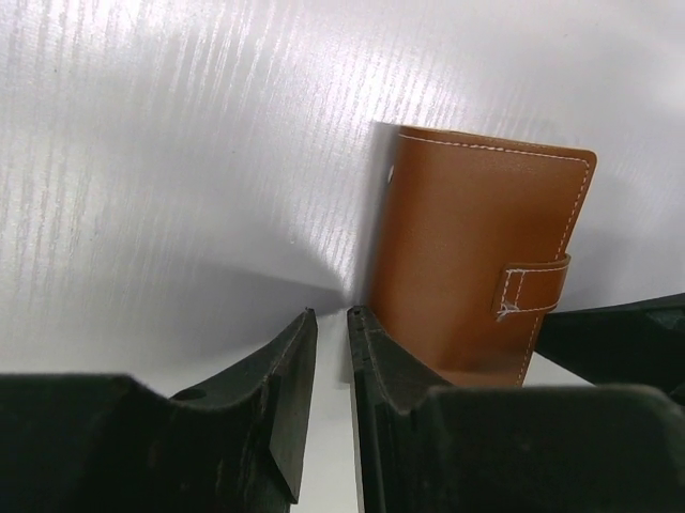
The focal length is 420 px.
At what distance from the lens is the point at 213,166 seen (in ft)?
0.396

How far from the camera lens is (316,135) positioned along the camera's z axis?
0.128 m

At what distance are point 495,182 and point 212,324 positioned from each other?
10.4cm

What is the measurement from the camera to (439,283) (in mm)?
145

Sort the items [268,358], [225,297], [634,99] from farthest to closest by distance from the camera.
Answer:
[634,99] > [225,297] > [268,358]

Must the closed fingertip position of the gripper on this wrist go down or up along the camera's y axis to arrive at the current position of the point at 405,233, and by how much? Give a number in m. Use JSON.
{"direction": "up", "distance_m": 0.028}

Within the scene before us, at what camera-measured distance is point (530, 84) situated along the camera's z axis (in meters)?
0.149

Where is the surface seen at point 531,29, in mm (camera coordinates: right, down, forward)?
(64, -80, 142)

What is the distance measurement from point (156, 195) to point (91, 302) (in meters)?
0.038

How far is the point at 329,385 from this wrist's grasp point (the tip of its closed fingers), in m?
0.035

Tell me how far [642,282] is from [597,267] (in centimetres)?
4.1

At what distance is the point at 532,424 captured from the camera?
0.032 metres

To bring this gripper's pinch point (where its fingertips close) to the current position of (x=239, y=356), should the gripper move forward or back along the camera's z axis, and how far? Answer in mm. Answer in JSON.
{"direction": "back", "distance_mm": 57}

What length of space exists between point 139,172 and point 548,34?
0.142 meters

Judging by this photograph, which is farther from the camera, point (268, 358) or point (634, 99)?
point (634, 99)

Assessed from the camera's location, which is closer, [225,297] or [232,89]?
[232,89]

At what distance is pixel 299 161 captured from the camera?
129mm

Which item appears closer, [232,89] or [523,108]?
[232,89]

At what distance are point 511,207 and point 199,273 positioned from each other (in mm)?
104

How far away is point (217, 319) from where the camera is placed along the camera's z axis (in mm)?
138

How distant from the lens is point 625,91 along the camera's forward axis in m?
0.167

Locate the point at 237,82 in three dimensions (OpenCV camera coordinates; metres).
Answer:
(-0.030, -0.049, 0.115)

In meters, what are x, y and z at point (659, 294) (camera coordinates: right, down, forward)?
(0.173, 0.018, 0.228)

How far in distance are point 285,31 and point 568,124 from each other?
0.115 metres

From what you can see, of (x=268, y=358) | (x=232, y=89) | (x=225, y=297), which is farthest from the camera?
(x=225, y=297)

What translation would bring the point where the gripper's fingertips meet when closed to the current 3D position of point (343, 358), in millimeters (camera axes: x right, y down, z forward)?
(5, 19, 14)

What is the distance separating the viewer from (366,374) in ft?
0.277
